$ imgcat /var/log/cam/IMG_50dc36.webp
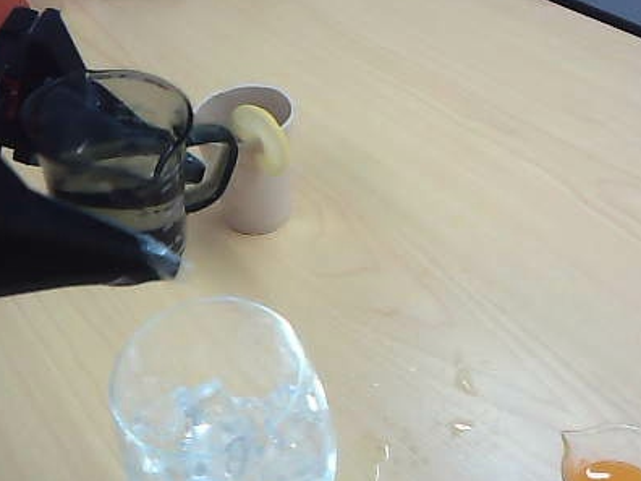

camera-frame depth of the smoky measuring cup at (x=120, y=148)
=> Approximately 24.7 centimeters.
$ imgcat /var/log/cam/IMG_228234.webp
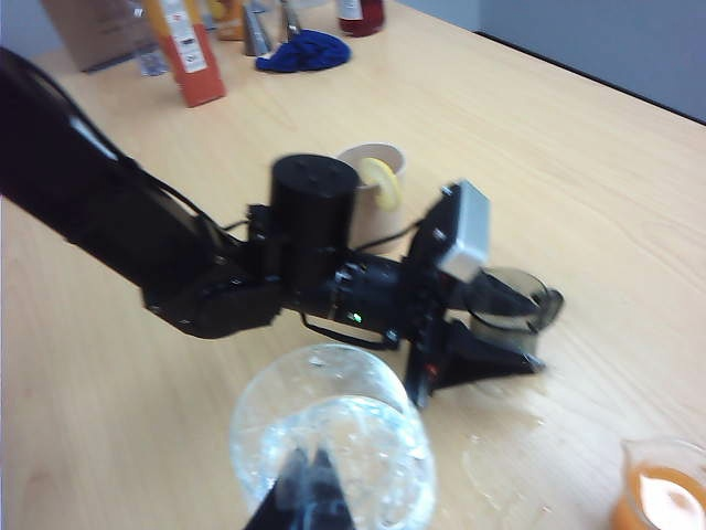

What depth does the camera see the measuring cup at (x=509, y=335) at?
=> Approximately 35.4 centimeters.
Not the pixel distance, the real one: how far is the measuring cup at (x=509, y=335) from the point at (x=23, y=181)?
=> Approximately 30.4 centimeters.
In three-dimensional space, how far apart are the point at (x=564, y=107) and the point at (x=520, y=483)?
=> Approximately 50.6 centimeters.
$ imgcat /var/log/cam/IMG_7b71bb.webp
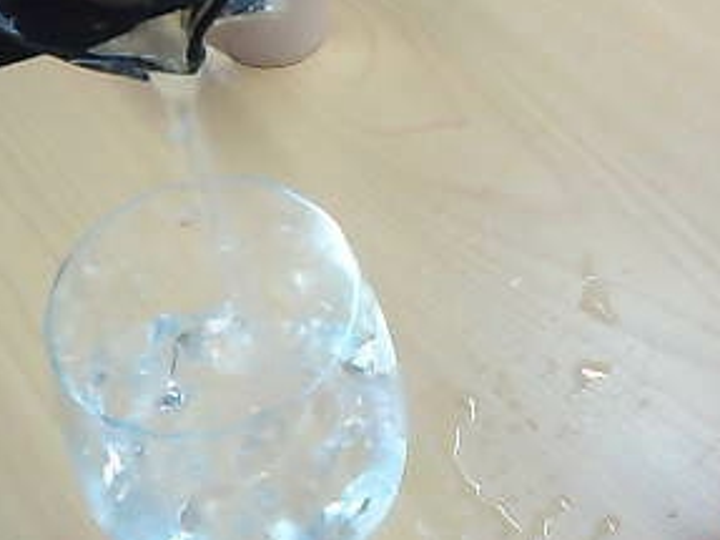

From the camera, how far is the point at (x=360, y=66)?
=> Approximately 55.6 centimeters.
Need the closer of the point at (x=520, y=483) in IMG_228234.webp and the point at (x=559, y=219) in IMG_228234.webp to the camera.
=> The point at (x=520, y=483) in IMG_228234.webp.
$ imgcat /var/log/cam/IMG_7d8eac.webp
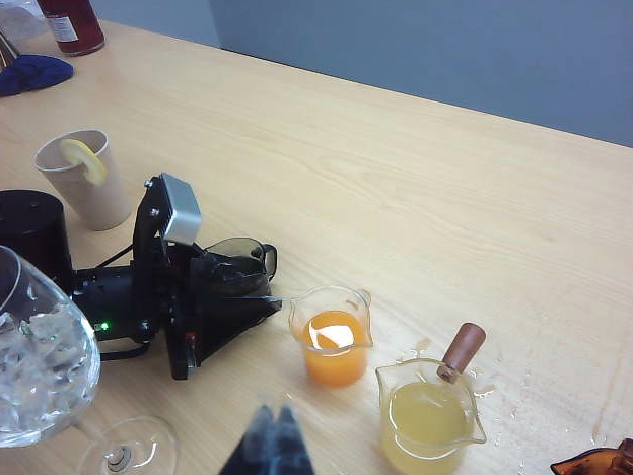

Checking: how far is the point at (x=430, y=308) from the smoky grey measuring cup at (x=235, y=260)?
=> Approximately 17.8 centimeters.
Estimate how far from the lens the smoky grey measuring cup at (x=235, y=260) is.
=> Approximately 40.8 centimeters.
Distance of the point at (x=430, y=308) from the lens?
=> Approximately 40.9 centimeters.
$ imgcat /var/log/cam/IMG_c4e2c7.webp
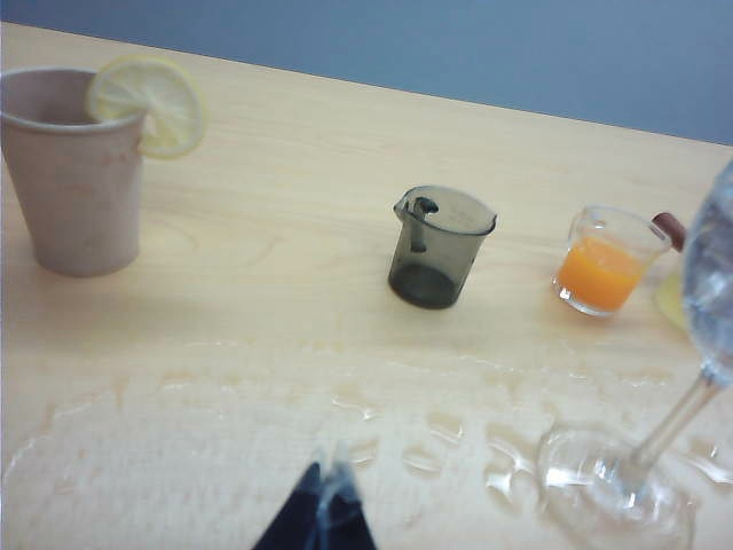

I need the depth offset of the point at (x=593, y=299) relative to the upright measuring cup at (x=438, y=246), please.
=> Approximately 5.6 centimeters.
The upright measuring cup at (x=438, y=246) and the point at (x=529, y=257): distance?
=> Approximately 14.0 centimeters.
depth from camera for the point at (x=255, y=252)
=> Approximately 34.3 centimeters.
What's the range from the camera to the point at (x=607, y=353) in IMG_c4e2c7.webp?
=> Approximately 33.9 centimeters.
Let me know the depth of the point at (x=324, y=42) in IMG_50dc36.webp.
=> Approximately 77.5 centimeters.
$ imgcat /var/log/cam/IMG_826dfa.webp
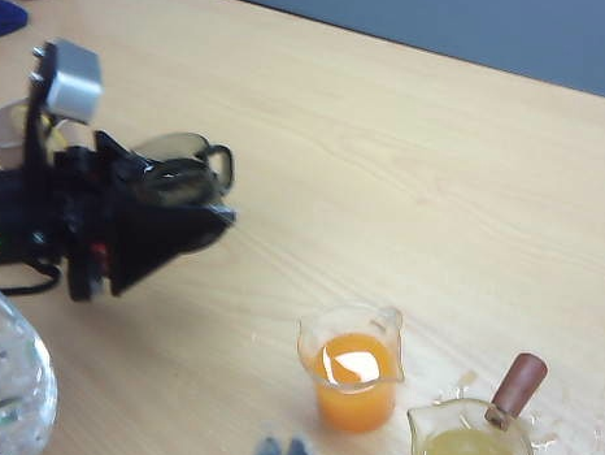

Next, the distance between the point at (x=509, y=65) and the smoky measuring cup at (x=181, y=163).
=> Approximately 161.8 centimeters.
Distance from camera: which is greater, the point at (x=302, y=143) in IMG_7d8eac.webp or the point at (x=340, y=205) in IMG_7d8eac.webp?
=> The point at (x=302, y=143) in IMG_7d8eac.webp.
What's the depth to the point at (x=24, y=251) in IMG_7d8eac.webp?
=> Approximately 29.4 centimeters.
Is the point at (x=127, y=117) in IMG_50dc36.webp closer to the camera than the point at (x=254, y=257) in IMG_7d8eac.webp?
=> Yes.
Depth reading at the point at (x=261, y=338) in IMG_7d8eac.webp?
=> Approximately 40.5 centimeters.
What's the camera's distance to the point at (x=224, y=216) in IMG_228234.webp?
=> Approximately 60.1 centimeters.
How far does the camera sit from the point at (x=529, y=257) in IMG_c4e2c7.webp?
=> Approximately 41.7 centimeters.
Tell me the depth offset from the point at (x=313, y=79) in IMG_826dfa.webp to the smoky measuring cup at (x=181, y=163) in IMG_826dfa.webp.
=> Approximately -29.5 centimeters.
